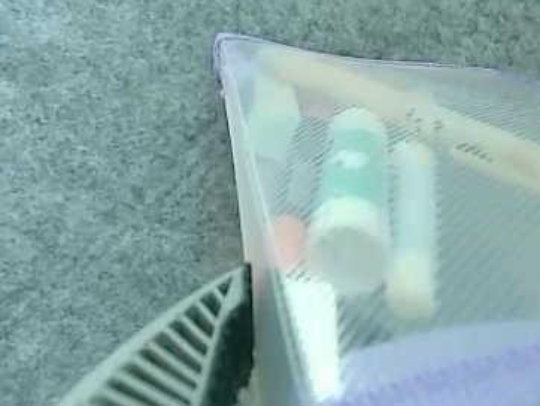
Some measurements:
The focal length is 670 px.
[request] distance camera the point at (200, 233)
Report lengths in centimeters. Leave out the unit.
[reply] 26.2
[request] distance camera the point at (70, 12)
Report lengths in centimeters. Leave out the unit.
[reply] 25.2
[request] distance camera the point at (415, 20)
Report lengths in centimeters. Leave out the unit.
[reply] 28.4
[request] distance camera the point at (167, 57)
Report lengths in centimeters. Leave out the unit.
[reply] 26.0
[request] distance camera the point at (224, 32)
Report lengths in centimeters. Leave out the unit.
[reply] 26.4
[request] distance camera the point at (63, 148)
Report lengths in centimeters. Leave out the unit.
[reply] 25.1
